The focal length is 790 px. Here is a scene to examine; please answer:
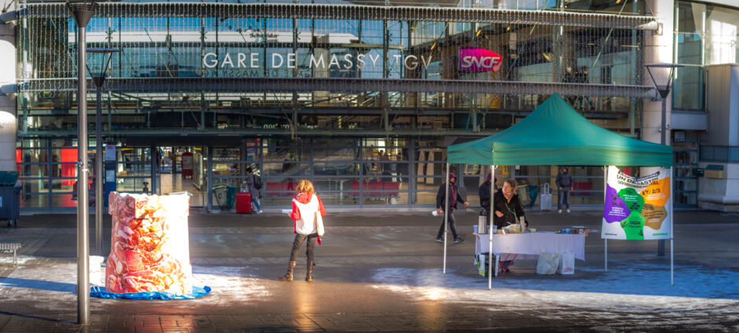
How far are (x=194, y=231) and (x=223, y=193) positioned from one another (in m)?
5.63

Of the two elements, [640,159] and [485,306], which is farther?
[640,159]

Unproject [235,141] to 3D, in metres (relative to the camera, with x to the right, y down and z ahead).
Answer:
(-4.26, -0.81, 25.09)

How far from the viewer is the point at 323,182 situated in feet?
88.7

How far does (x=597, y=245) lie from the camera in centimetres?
1851

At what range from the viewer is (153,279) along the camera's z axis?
11101mm

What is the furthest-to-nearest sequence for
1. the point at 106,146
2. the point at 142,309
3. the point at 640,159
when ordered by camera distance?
the point at 106,146, the point at 640,159, the point at 142,309

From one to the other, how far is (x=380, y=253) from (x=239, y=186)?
10.7 metres

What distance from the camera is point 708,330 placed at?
9579 millimetres

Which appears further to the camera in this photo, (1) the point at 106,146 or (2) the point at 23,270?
(1) the point at 106,146

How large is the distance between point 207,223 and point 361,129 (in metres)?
6.47

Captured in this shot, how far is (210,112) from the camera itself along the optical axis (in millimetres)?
25478

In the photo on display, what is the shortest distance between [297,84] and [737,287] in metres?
15.7

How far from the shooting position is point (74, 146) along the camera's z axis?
25691 millimetres

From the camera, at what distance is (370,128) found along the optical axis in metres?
26.4

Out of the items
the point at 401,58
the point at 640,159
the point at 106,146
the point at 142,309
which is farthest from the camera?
the point at 401,58

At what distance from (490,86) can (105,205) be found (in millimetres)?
13129

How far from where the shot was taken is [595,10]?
2826 cm

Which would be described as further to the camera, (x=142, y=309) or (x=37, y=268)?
(x=37, y=268)

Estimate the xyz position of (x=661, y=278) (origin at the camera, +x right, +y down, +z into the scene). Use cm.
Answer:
(498, 192, 1348)

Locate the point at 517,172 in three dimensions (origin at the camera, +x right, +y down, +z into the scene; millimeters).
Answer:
(5311, 211, 28411)

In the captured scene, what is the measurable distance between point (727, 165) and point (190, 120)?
19.0m

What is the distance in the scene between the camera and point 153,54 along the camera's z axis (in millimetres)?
25231
